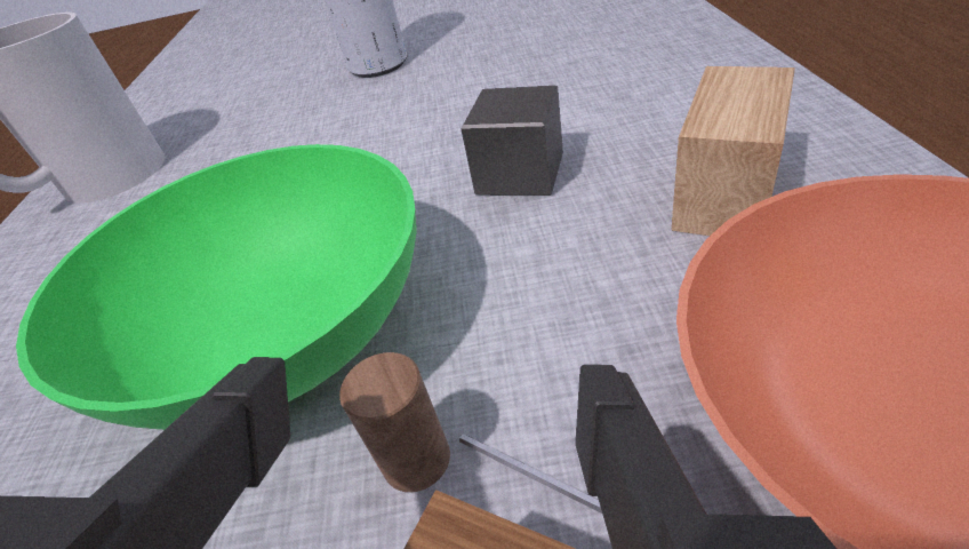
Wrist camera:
**Question:** how far is the bowl at (x=843, y=353) away from the gripper tips
In mm, please. Roughly is fine. Tell me briefly.
**Answer:** Distance from the claw tips to the bowl at (x=843, y=353) is estimated at 150 mm.

**Question:** how far is the bowl at (x=223, y=283) away from the gripper tips
In mm, please. Roughly is fine. Tell me briefly.
**Answer:** Distance from the claw tips to the bowl at (x=223, y=283) is estimated at 187 mm.

**Question:** how far is the driver bit away from the gripper tips
In mm, please. Roughly is fine. Tell me briefly.
**Answer:** Distance from the claw tips to the driver bit is estimated at 64 mm.

**Question:** how far is the block at (x=730, y=144) away from the gripper tips
In mm, please. Roughly is fine. Tell me briefly.
**Answer:** Distance from the claw tips to the block at (x=730, y=144) is estimated at 163 mm.

